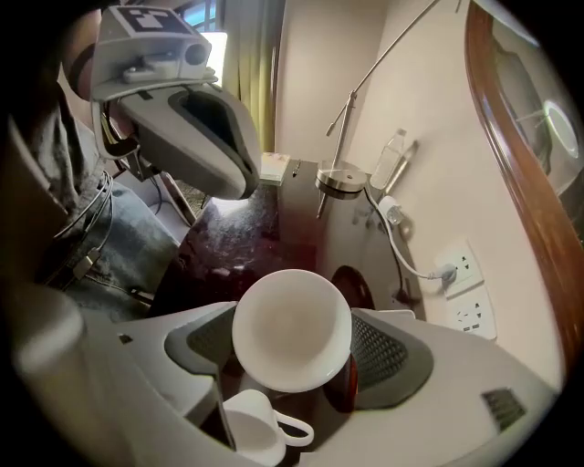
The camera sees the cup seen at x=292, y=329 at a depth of 86 millimeters.
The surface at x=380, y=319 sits 62 millimeters from the camera.
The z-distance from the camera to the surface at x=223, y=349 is 67 millimeters.
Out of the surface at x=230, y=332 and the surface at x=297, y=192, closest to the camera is the surface at x=230, y=332.
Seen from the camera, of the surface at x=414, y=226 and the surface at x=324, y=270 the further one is the surface at x=414, y=226.
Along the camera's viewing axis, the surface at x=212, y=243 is 270 millimeters out.
